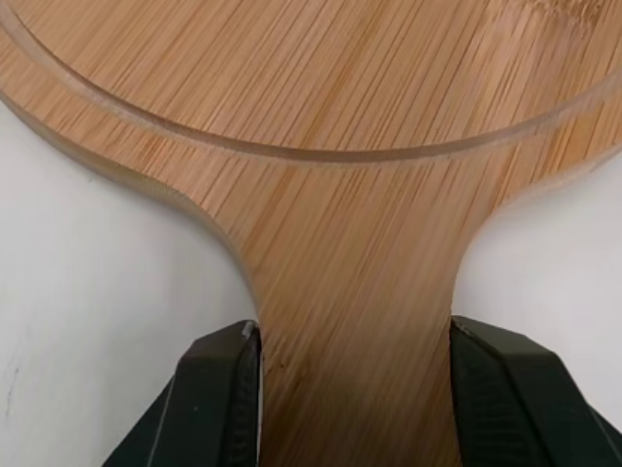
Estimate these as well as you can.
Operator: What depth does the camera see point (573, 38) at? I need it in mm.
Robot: 126
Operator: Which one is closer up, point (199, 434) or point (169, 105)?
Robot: point (199, 434)
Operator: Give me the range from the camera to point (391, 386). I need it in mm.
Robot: 93
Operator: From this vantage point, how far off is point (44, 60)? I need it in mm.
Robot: 121
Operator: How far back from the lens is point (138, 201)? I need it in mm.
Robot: 125
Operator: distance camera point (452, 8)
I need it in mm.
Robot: 130
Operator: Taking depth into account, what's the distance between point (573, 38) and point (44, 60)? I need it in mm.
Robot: 109
